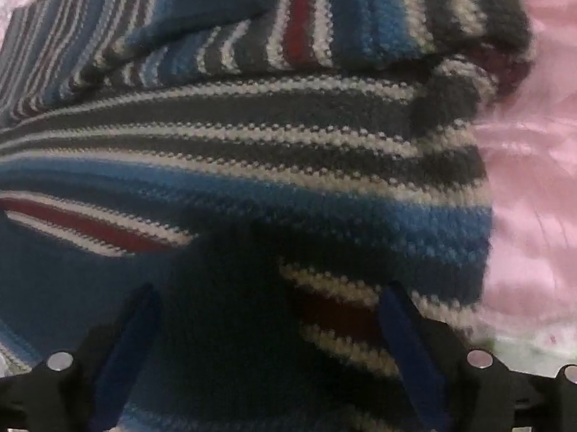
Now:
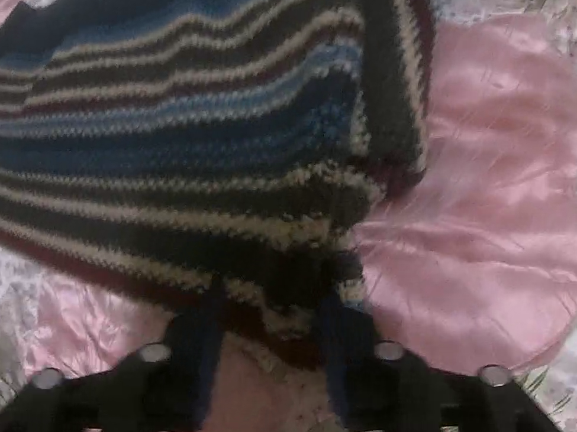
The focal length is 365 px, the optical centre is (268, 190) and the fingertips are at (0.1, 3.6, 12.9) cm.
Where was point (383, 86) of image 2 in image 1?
out of view
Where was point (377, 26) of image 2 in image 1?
out of view
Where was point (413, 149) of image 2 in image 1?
[525, 31]
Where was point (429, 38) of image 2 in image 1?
out of view
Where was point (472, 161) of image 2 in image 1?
[572, 57]
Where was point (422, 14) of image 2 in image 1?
out of view
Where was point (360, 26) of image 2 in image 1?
out of view
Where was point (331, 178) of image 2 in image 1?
[442, 69]
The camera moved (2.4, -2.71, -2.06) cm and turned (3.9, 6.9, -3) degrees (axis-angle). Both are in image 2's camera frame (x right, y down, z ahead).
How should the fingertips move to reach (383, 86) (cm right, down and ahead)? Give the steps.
In image 1: out of view, so can't triangulate
Estimated depth ≈ 13.6 cm
Right of the camera ≈ 4.6 cm
Down from the camera ≈ -4.2 cm
Offset = (right, down, depth) − fingertips = (4.6, -4.2, 13.6) − (0.1, 3.6, 12.9) = (4.5, -7.8, 0.7) cm
Between the fingers? no
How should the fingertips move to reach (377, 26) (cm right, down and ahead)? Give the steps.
In image 1: out of view, so can't triangulate
Estimated depth ≈ 15.0 cm
Right of the camera ≈ 5.0 cm
Down from the camera ≈ -7.6 cm
Offset = (right, down, depth) − fingertips = (5.0, -7.6, 15.0) − (0.1, 3.6, 12.9) = (4.9, -11.2, 2.1) cm
Between the fingers? no
